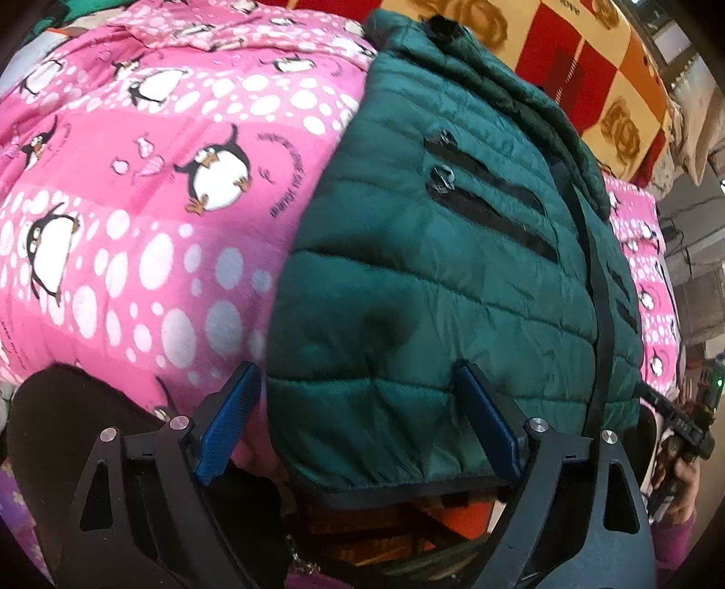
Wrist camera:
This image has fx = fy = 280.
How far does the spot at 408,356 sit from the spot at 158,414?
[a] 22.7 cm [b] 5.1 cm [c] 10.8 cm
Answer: [c]
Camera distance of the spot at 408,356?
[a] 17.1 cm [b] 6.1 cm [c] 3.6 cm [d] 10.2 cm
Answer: [d]
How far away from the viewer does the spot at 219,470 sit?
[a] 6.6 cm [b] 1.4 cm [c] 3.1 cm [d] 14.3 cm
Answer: [a]
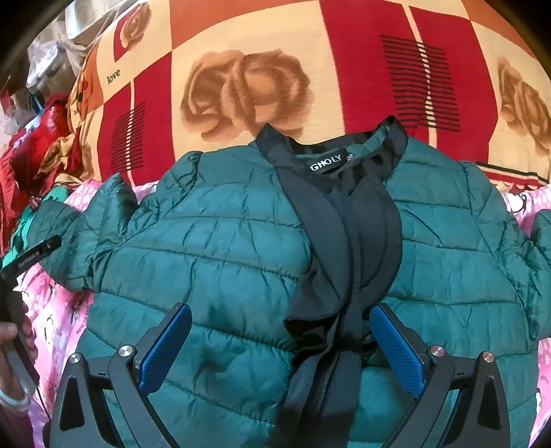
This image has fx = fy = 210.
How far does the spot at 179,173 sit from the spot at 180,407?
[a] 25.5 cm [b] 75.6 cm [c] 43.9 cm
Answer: [a]
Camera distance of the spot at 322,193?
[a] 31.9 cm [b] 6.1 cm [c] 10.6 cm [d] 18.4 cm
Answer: [d]
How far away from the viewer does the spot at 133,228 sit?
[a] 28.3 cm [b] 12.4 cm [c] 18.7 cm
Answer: [c]
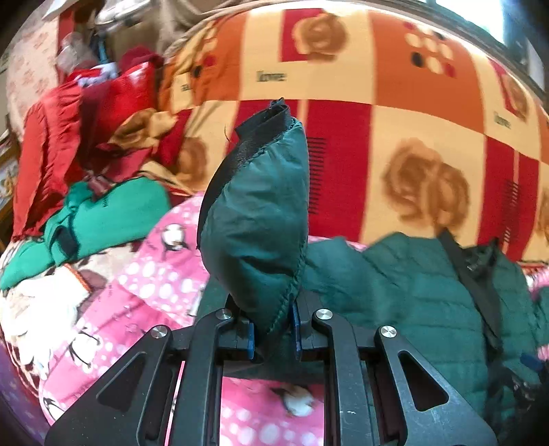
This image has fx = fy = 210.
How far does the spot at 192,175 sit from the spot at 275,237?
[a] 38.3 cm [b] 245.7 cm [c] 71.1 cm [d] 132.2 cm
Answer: [a]
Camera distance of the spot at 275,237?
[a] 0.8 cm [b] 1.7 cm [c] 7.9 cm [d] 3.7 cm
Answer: [c]
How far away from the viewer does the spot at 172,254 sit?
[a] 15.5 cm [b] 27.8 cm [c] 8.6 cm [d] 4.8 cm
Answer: [b]
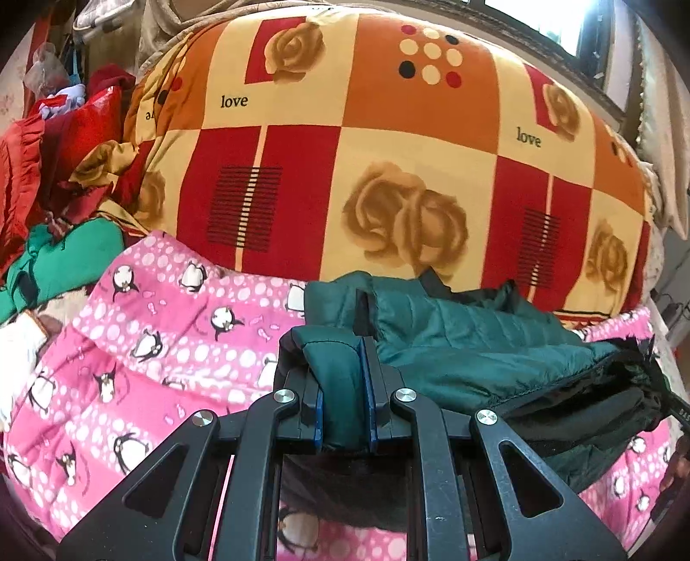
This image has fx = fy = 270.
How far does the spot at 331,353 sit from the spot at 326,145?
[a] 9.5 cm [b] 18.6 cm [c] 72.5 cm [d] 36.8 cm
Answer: [d]
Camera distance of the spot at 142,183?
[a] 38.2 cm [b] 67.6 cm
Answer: [a]
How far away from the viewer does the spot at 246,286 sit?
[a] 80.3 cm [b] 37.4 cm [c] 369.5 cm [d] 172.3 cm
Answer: [b]
